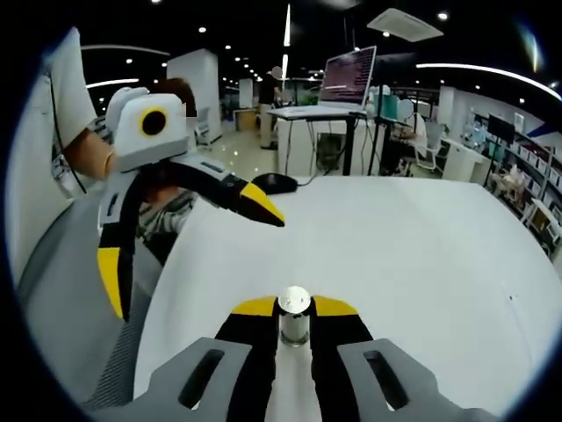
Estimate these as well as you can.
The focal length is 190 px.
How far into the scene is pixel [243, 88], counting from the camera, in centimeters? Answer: 436.0
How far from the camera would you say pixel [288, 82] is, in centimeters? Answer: 429.6
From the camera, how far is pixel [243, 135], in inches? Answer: 180.3
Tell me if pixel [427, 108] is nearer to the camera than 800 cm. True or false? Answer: true
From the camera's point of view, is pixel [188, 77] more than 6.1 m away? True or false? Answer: false
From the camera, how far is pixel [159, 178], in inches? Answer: 6.3
